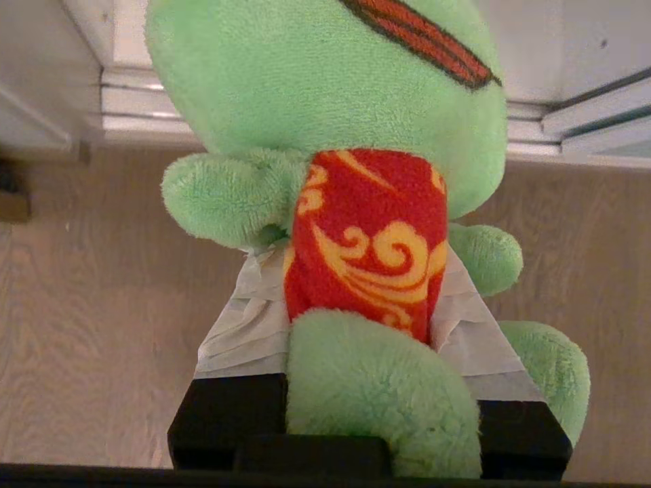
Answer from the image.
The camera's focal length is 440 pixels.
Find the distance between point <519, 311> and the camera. 33.5 in.
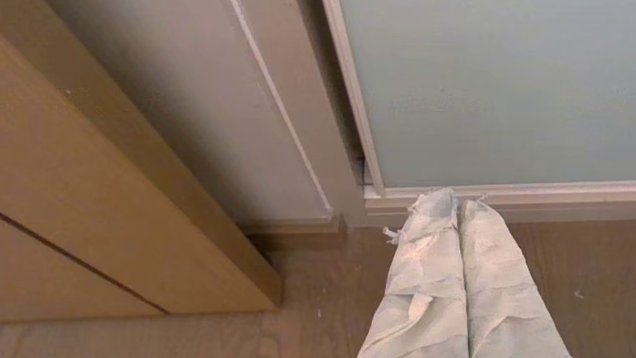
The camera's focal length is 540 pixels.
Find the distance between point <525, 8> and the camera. 16.6 in.
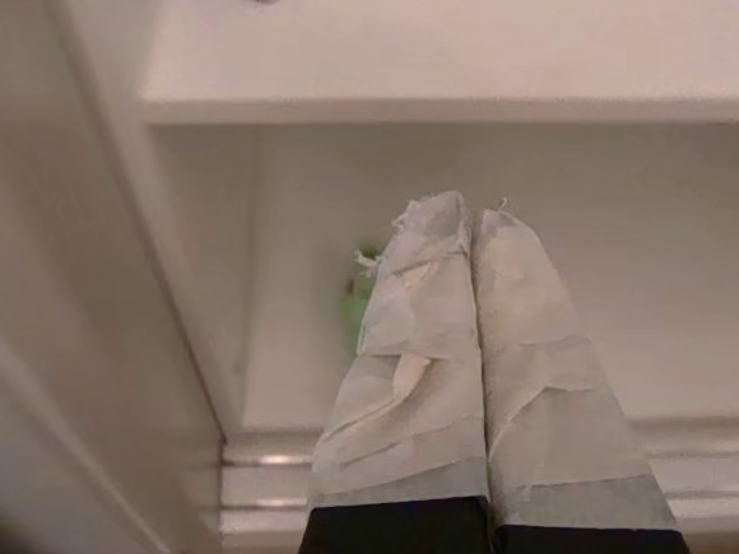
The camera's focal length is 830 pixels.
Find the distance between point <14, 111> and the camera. 12.7 in.
